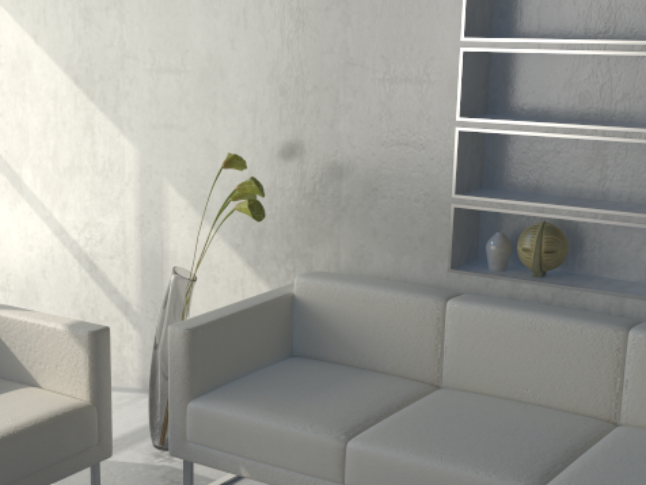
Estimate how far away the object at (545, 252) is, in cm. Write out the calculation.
Edges: (521, 261), (564, 232)
Real size: about 16.8 cm
Apparent size = sqrt((564 - 521)^2 + (261 - 232)^2) = 52 px
Focal length: about 1200 px
Distance from the camera = focal length * real size / apparent size = 1200 * 16.8 / 52 = 387.7 cm
